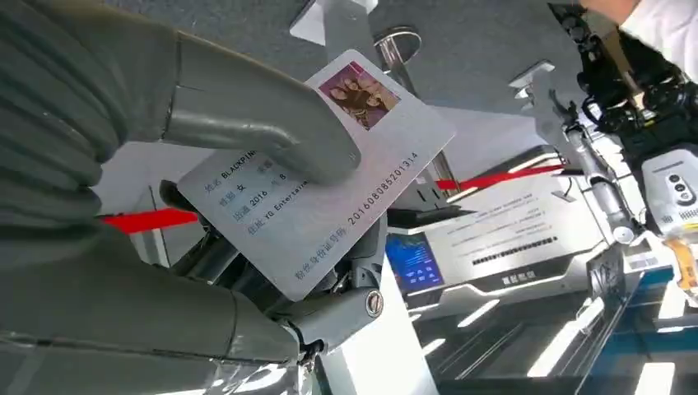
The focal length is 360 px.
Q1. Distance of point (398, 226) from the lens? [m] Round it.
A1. 1.1m

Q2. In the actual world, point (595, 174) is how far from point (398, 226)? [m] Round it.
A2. 1.2m

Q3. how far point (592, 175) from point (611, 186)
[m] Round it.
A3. 0.1m

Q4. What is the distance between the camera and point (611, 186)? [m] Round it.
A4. 1.7m

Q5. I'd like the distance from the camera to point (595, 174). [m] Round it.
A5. 1.7m

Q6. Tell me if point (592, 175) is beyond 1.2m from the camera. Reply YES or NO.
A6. YES

